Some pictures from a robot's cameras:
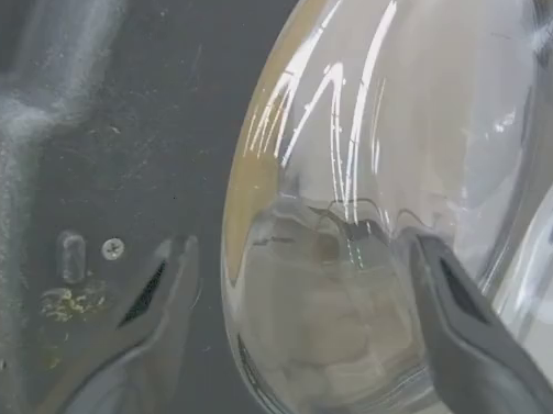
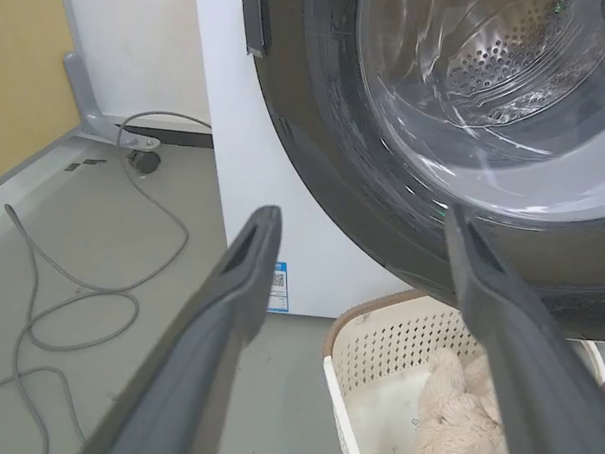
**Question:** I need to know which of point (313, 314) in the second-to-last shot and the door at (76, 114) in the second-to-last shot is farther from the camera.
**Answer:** point (313, 314) in the second-to-last shot

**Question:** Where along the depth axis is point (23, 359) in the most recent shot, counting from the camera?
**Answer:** approx. 67.1 cm

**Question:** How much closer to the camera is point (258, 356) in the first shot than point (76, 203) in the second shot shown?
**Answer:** 73.6 cm

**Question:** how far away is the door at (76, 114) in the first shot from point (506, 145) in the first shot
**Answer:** approx. 17.3 cm

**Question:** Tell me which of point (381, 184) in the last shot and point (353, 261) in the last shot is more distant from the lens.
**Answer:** point (353, 261) in the last shot

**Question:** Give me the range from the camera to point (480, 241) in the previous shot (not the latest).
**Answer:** approx. 22.8 cm

